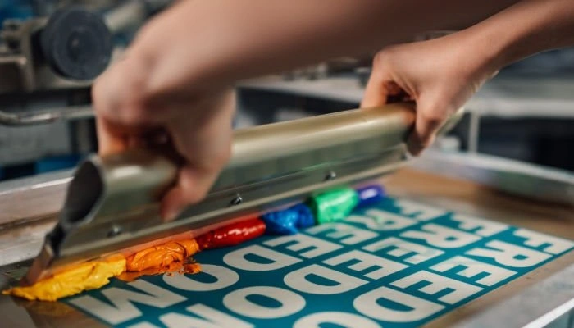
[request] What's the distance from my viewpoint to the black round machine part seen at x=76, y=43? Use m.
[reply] 0.830 m.
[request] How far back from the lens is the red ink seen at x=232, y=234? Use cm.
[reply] 71.9 cm.
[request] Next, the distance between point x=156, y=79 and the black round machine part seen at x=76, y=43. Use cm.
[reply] 34.2 cm.
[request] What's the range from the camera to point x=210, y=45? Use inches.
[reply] 19.6 in.
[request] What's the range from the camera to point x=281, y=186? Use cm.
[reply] 70.9 cm.
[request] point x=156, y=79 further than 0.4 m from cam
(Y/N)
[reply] Y.
